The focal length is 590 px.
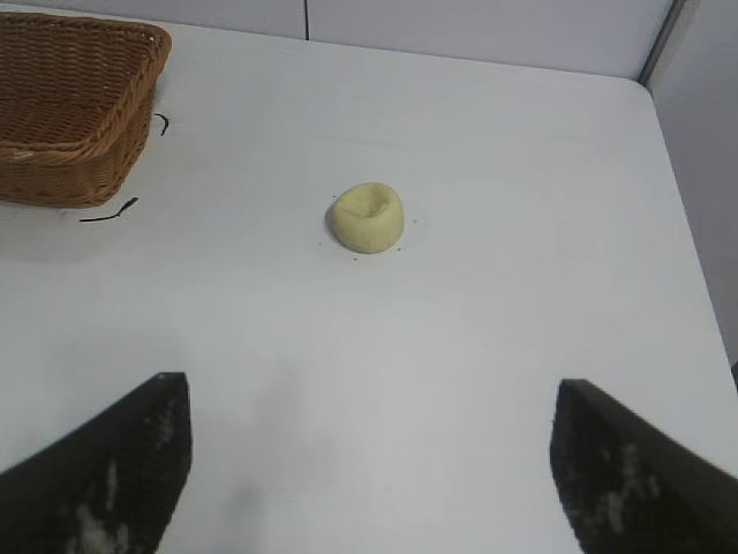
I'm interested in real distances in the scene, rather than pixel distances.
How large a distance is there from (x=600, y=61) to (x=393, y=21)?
0.768 ft

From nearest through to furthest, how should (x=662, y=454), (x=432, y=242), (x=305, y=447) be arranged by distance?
(x=662, y=454)
(x=305, y=447)
(x=432, y=242)

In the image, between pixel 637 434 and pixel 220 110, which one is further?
pixel 220 110

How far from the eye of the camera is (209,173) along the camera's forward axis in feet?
1.759

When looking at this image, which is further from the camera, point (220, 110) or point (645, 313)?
point (220, 110)

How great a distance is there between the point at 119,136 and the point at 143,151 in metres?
0.092

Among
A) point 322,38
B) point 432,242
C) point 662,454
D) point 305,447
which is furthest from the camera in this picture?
point 322,38

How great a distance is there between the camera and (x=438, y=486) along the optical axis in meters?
0.350

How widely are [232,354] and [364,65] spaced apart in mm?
397

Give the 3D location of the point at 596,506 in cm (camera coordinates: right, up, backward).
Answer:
(3.9, -4.2, -10.3)

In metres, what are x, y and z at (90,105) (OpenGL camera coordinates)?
(-0.273, 0.153, -0.577)

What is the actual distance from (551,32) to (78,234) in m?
0.515

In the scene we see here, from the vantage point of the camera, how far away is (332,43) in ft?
2.289

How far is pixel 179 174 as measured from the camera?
1.748 ft

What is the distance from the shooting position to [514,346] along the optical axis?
1.378ft

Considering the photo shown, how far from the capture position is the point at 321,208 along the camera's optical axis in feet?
1.675

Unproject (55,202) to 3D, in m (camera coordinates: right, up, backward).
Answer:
(-0.252, 0.049, -0.475)

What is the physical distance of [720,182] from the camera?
616mm

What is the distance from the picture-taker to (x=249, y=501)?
34.2 centimetres

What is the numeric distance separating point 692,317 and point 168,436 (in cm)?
42.8

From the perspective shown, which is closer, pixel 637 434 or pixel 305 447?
pixel 637 434

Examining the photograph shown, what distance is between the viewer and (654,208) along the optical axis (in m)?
0.520

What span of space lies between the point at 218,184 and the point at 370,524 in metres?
0.321
